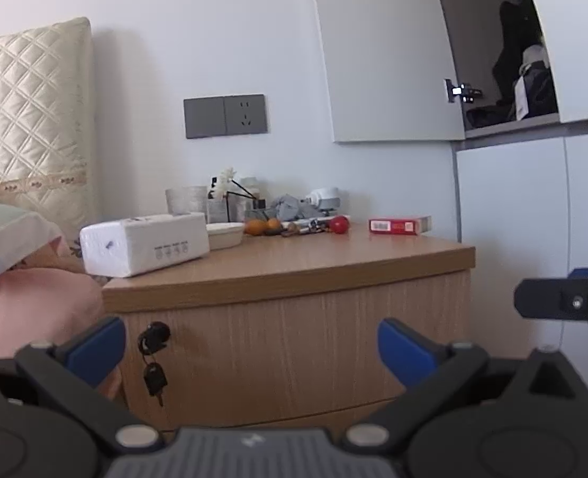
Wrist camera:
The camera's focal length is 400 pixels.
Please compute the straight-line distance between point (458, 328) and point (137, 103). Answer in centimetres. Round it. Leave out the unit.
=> 72
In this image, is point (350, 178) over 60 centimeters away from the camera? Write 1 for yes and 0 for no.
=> 1
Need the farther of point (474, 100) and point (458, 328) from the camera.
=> point (474, 100)
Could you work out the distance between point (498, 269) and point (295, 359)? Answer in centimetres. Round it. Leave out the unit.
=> 62
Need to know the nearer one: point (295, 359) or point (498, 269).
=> point (295, 359)
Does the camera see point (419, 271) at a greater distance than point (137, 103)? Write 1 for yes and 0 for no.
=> 0
